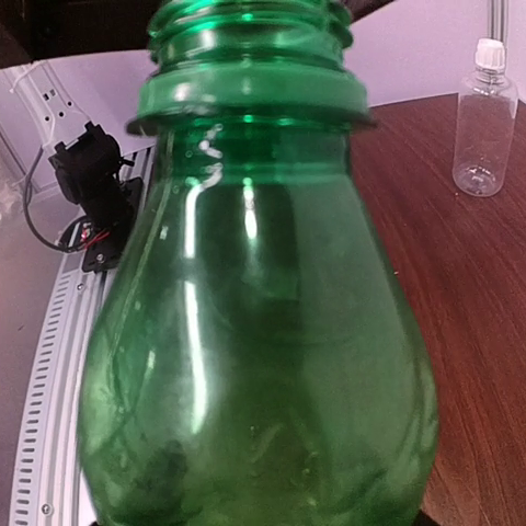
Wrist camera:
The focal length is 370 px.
If someone wrongly assumed the green bottle at (259,393) and the white cap at (490,57) were equally far from the camera, would they overestimate or underestimate how big the green bottle at (259,393) is compared with the white cap at (490,57)?
overestimate
If the robot exchanged the positions of the short bottle at (488,98) and the green bottle at (259,393), would the short bottle at (488,98) appear on the right or left of the green bottle at (259,393)?
left
If the green bottle at (259,393) is pushed straight away from the short bottle at (488,98), which way does the green bottle at (259,393) slide in the image, left or right?
left
If I flick the white cap at (490,57) sideways toward whichever left-or-right border of the image is farthest, does it go left or right?
left
Suppose you tipped the photo onto its side so its top edge faced right. Which of the green bottle at (259,393) or the short bottle at (488,98) would sit nearer the right edge?
the short bottle
